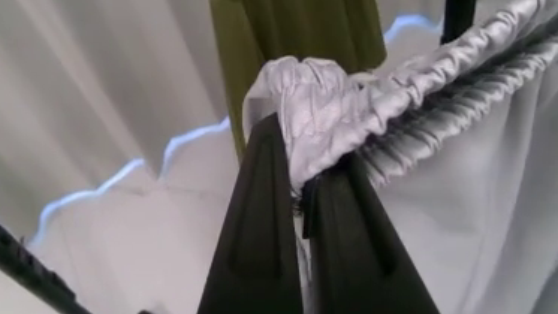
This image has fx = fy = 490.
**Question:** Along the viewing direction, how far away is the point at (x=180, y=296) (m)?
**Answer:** The distance from the camera to the point at (x=180, y=296) is 1.2 meters.

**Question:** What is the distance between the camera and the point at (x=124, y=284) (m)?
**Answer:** From the look of it, the point at (x=124, y=284) is 1.2 meters from the camera.

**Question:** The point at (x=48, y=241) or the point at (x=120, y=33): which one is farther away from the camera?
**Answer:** Seen from the camera, of the point at (x=48, y=241) and the point at (x=120, y=33) the further one is the point at (x=48, y=241).

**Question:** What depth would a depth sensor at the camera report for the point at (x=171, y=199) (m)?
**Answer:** The distance from the camera to the point at (x=171, y=199) is 1.4 meters.

